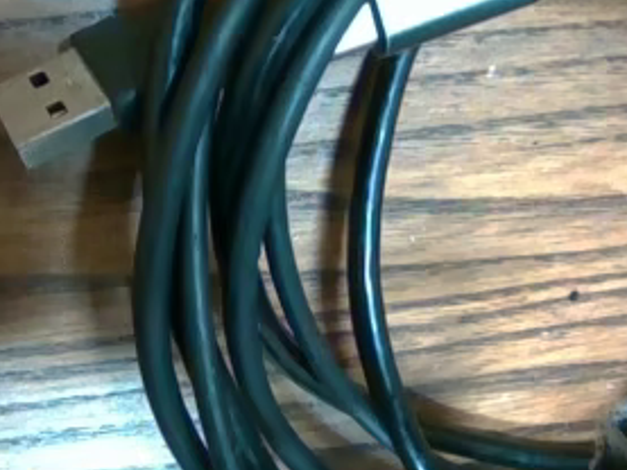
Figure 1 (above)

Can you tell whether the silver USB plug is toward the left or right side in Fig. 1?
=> left
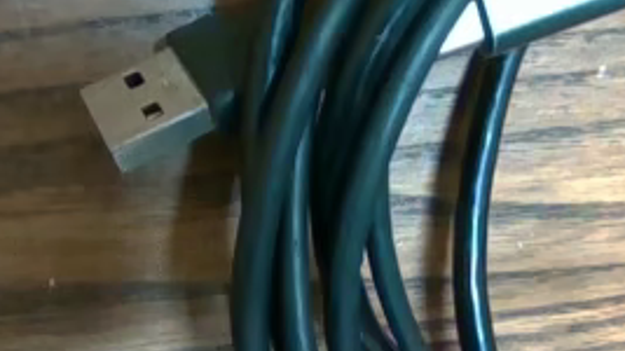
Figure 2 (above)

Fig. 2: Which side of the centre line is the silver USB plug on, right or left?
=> left
